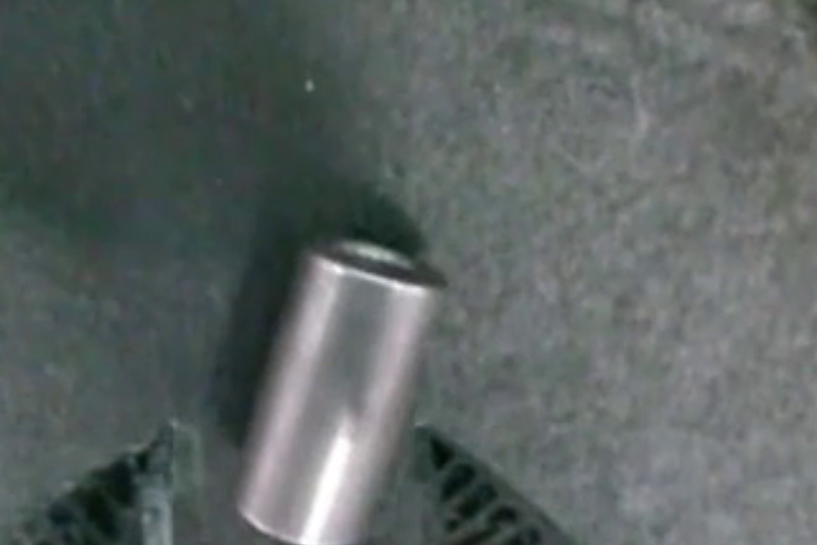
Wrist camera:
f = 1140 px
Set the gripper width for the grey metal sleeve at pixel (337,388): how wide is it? Edge to edge, the grey metal sleeve at pixel (337,388) spans 1.8 centimeters.
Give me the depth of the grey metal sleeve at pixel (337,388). In this image, the depth of the grey metal sleeve at pixel (337,388) is roughly 13.4 centimeters.
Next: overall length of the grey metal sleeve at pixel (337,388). The object referred to as the grey metal sleeve at pixel (337,388) is roughly 3.8 centimeters long.
